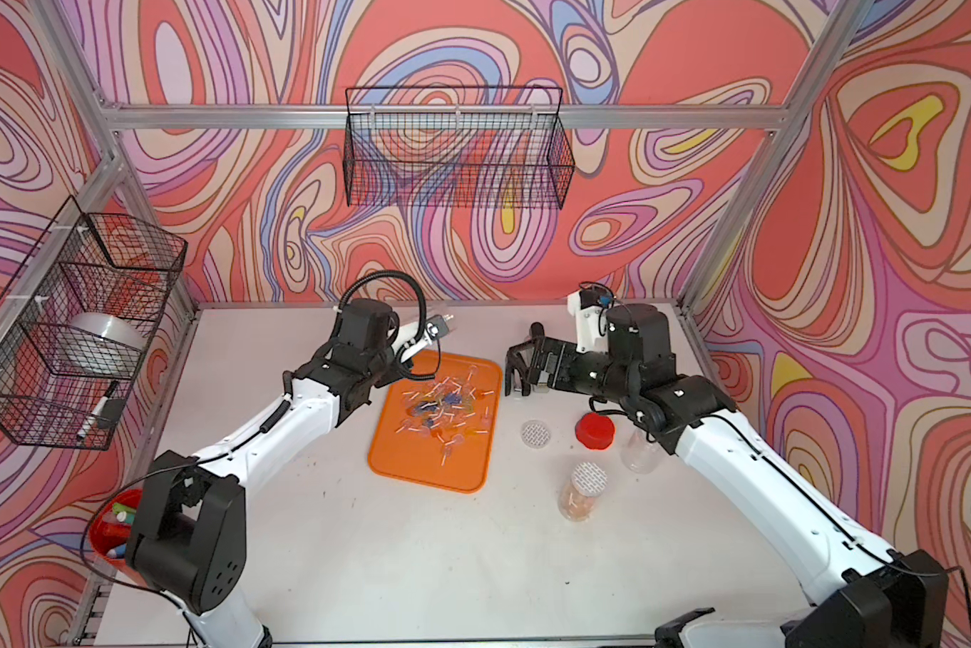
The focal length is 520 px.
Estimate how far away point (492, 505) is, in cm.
92.1
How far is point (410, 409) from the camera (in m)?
1.028
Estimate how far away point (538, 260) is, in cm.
118.4
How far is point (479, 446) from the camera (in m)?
0.993
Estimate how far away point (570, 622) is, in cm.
80.4
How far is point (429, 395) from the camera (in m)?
1.048
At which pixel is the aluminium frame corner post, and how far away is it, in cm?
(746, 193), 102.1 cm
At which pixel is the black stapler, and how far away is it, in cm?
(512, 385), 105.8 cm
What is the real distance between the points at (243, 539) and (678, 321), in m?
1.082
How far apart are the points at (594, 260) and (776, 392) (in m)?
0.444
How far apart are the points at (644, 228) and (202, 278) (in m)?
0.988
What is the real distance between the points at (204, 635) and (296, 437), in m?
0.235
